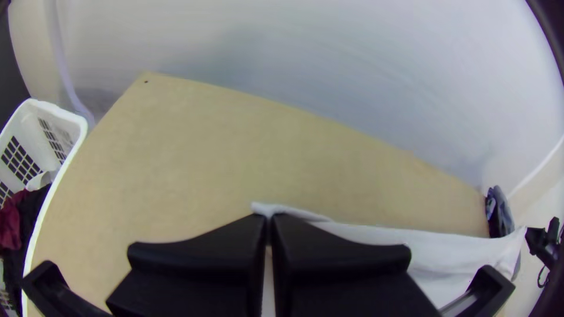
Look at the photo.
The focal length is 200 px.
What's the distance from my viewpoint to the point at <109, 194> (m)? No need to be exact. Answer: 0.18 meters, roughly.
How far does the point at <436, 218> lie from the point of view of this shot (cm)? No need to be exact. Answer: The depth is 26 centimeters.
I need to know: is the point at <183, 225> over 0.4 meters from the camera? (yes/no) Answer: No.
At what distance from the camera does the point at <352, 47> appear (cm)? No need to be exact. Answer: 28 centimeters or so.
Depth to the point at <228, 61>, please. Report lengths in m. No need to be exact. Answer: Looks like 0.34 meters.
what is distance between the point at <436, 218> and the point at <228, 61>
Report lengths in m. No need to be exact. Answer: Close to 0.48 meters.
